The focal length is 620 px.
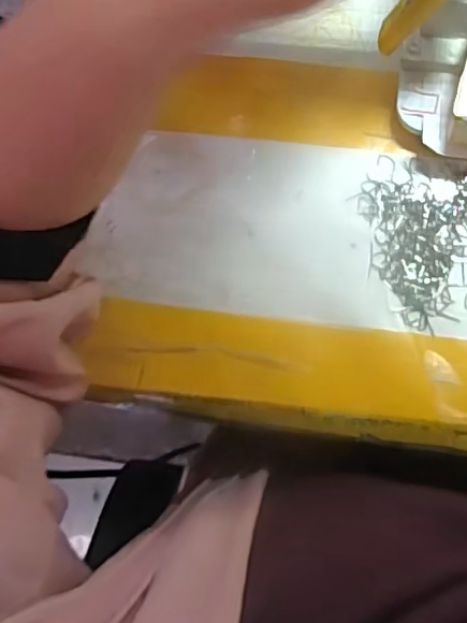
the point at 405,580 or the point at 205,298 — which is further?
the point at 205,298

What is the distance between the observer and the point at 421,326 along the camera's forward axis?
0.975 ft

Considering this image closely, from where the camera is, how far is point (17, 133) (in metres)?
0.213

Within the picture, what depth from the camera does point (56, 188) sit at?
232 millimetres

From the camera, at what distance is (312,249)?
0.313 metres

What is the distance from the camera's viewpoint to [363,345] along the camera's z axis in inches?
11.89

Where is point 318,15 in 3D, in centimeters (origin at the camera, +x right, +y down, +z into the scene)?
(4.6, -16.9, 32.9)

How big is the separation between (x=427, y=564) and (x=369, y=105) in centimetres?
21.0

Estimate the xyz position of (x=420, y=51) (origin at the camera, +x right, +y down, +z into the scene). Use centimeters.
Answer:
(9.2, -12.9, 28.2)

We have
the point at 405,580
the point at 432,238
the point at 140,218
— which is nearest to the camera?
the point at 405,580

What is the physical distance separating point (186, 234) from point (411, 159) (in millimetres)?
122

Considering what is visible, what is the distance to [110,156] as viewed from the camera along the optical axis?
240 mm

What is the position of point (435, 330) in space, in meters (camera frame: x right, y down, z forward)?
(0.097, 0.009, 0.295)

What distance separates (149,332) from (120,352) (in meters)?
0.016

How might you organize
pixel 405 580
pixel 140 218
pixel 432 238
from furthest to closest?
pixel 140 218
pixel 432 238
pixel 405 580

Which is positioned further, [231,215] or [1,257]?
[231,215]

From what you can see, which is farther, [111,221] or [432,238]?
[111,221]

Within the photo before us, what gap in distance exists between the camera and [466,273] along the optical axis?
0.294 m

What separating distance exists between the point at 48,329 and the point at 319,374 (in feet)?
0.392

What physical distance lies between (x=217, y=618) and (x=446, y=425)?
0.418 feet

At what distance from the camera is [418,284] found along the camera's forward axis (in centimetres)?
30.0

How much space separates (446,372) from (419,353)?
0.015 meters

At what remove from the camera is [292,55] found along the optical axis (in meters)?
0.322
